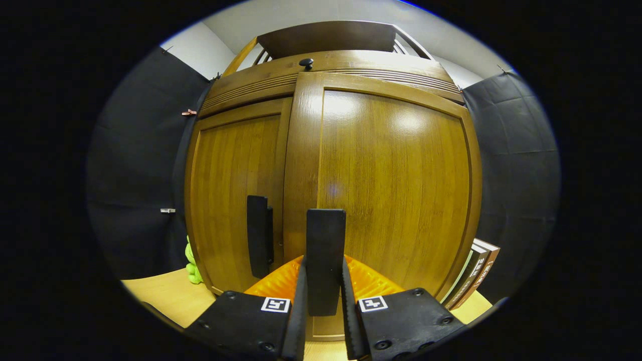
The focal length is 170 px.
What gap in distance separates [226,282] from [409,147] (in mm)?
458

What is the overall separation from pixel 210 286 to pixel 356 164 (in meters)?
0.499

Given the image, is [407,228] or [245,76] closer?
[407,228]

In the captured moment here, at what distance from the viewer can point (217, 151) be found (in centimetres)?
25.9

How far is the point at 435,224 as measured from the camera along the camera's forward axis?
0.536 feet

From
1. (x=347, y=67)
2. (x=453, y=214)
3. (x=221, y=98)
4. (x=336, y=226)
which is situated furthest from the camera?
(x=221, y=98)

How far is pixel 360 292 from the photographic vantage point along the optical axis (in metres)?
0.073

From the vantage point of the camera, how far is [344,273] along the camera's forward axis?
0.333ft

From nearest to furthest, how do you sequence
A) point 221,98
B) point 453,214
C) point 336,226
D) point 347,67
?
point 336,226 < point 453,214 < point 347,67 < point 221,98

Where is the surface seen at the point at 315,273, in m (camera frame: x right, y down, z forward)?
(-0.005, 0.082, 0.112)

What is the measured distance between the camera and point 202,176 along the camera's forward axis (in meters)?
0.264

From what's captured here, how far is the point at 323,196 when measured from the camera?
0.569ft

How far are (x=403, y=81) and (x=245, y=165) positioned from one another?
1.037ft

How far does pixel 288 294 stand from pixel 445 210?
20.5 cm

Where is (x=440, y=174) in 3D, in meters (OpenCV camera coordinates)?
(0.150, -0.014, 0.165)

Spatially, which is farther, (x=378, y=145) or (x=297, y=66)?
(x=297, y=66)

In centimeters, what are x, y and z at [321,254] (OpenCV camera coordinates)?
(-0.1, 6.3, 11.6)

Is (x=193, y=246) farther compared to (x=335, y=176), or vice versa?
(x=193, y=246)

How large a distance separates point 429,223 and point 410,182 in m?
0.068

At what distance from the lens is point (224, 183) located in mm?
252

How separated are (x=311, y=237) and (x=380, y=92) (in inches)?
8.14

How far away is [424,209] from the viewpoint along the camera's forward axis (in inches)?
6.52

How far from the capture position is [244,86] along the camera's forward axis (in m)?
0.258
